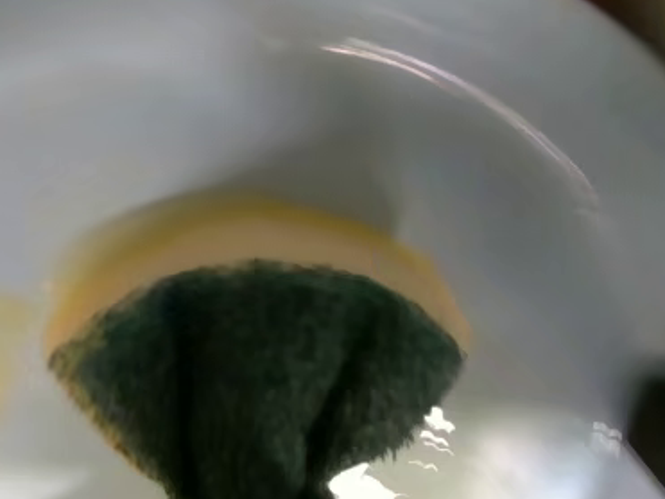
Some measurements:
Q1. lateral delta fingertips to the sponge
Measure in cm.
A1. Right: 0.1 cm.

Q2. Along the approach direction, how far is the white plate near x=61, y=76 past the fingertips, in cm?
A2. 0.9 cm.

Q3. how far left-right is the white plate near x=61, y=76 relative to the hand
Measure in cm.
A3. Left: 2.5 cm.

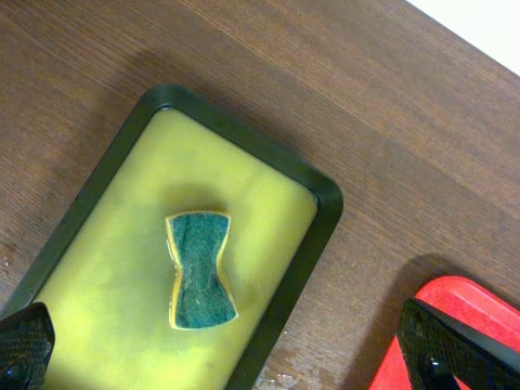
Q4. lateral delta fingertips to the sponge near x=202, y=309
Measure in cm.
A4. Left: 2.1 cm.

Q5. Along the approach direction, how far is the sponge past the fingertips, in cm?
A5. 13.9 cm.

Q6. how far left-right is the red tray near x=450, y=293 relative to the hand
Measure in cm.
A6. Right: 21.6 cm.

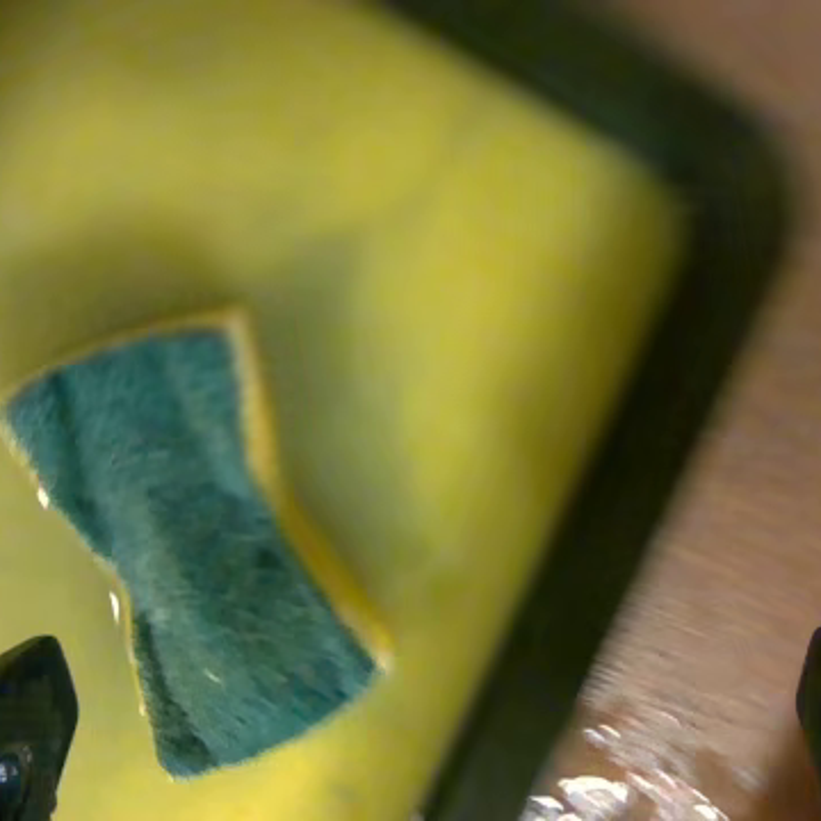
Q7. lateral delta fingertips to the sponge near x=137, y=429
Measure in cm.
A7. Left: 6.0 cm.

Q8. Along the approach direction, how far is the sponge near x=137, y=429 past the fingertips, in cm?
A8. 6.0 cm.

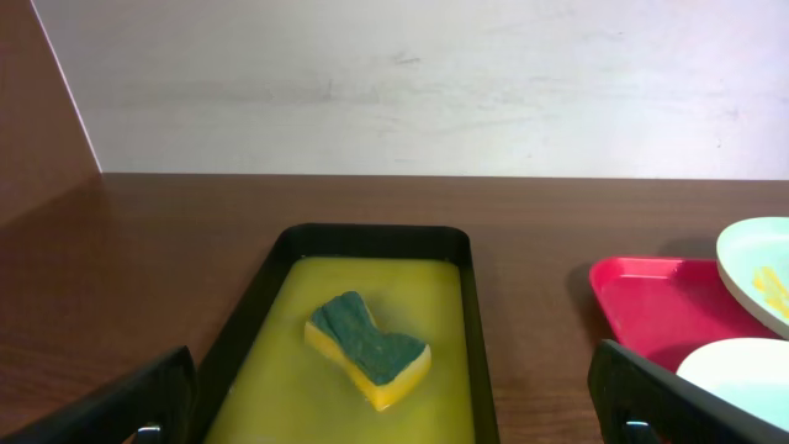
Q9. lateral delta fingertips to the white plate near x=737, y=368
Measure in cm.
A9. Right: 24.3 cm.

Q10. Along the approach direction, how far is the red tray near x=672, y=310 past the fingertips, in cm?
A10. 21.1 cm.

